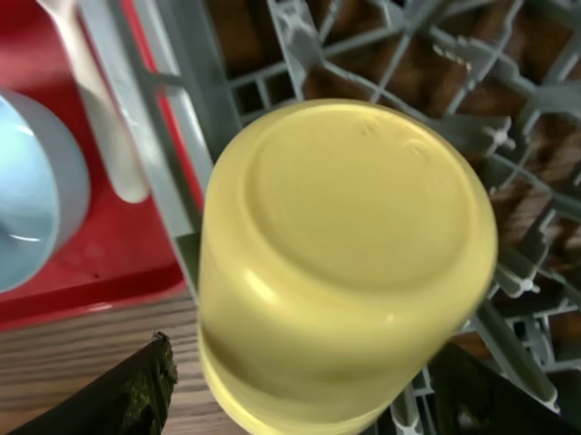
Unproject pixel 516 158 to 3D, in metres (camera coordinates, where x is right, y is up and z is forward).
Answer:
(0.118, 0.031, 0.200)

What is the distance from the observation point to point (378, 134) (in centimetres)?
8.6

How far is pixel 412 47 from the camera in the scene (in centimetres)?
19.7

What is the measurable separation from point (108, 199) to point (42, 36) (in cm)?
9.8

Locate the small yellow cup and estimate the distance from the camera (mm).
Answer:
(341, 253), 71 mm

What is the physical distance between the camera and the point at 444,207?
77 mm

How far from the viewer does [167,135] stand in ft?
0.445

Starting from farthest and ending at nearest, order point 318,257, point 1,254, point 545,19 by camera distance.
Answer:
point 1,254 > point 545,19 > point 318,257

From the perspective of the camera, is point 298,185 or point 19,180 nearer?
point 298,185

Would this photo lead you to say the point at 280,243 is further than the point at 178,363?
No

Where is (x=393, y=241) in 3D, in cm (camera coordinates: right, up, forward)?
(1.9, -0.4, 7.3)

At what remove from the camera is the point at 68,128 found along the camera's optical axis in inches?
9.27

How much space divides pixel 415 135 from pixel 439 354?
0.164 ft

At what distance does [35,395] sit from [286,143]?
1.053 ft

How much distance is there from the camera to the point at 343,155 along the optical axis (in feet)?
0.268

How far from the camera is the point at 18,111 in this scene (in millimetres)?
193

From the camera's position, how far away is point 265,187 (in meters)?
0.076

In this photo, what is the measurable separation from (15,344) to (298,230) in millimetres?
305
